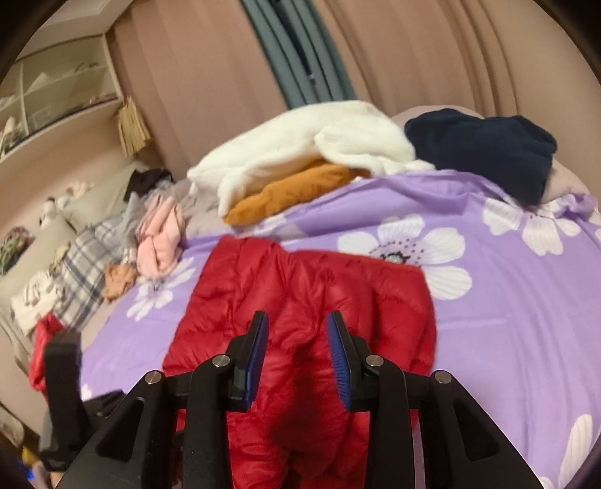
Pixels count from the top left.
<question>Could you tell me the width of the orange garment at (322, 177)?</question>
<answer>0.062 m.</answer>
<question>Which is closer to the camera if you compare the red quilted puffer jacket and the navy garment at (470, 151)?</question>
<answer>The red quilted puffer jacket.</answer>
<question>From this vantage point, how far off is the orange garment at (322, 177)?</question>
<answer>0.432 m.</answer>
